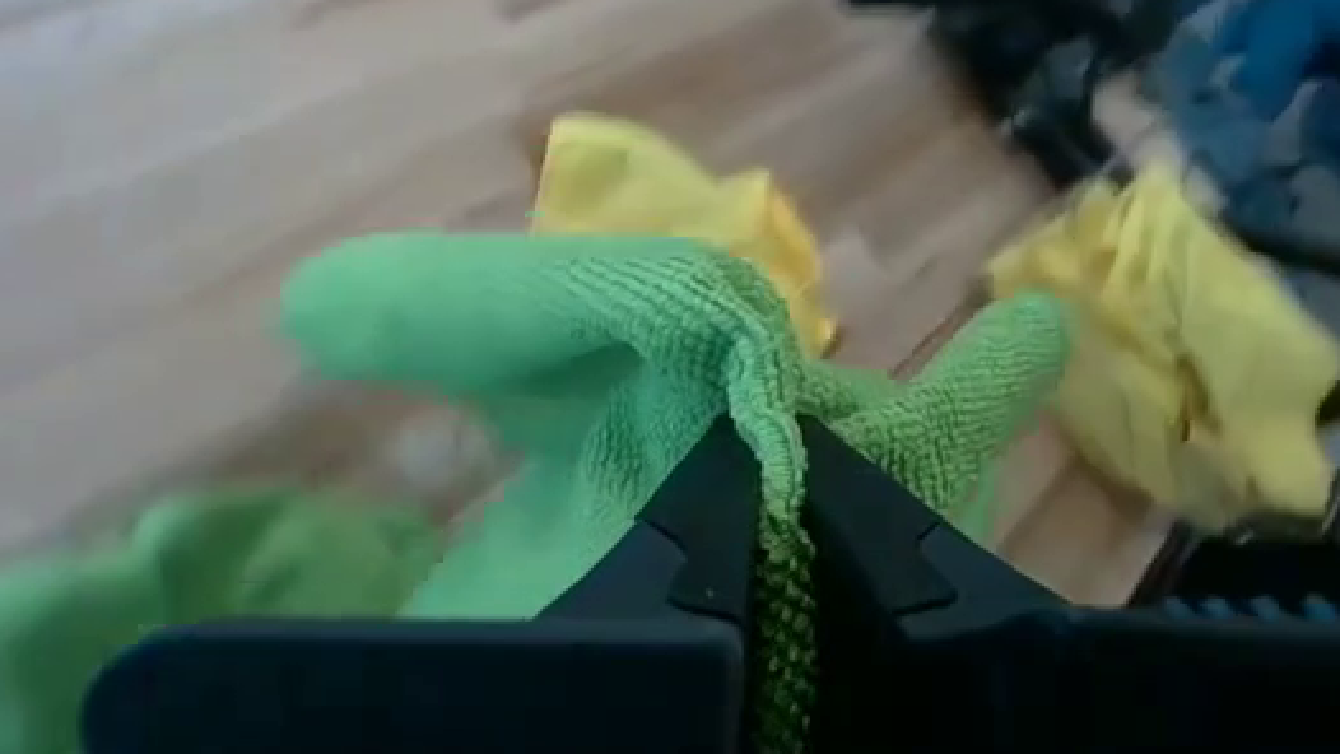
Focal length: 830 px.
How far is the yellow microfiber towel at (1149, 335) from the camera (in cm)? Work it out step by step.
True size ≈ 24.6 cm
Edges: (1043, 225), (1321, 512)
Apparent size = √((1321 - 1043)² + (512 - 225)²) = 400 px
Depth = focal length × true size / apparent size = 830 × 24.6 / 400 = 51.0 cm
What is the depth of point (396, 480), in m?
0.397
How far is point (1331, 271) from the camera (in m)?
0.587
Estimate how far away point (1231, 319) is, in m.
0.505
